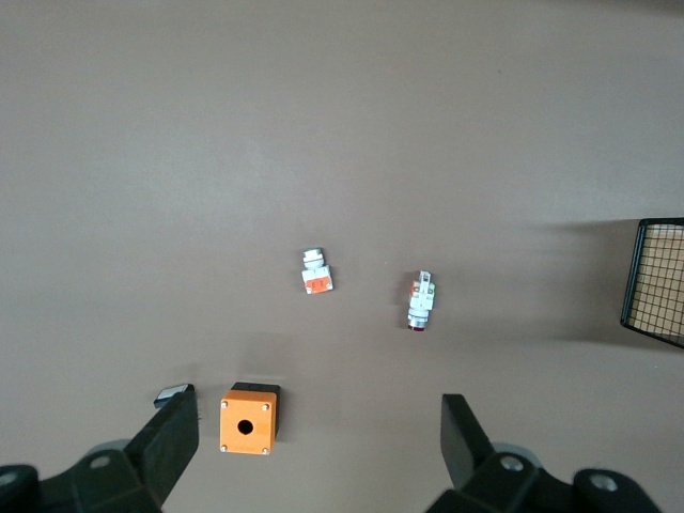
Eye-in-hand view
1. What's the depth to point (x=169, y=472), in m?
0.129
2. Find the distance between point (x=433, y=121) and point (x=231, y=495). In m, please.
0.649
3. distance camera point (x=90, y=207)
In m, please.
0.616
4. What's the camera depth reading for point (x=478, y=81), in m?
0.582
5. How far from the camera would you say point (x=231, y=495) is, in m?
0.649
